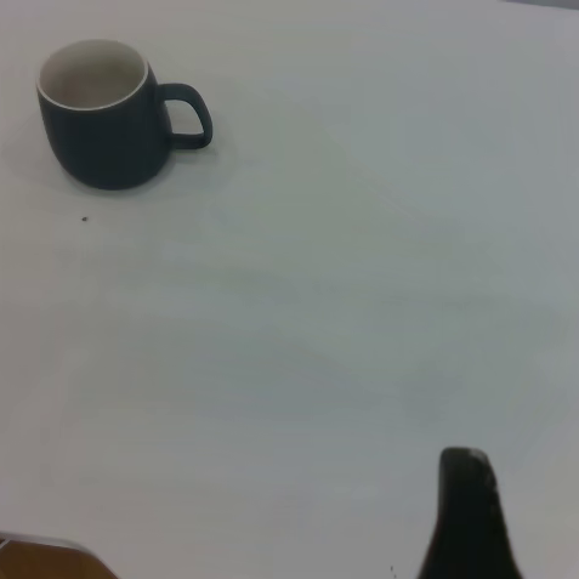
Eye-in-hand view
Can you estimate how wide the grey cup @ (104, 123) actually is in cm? 10.0
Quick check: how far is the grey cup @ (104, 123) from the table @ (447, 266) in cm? 27.8
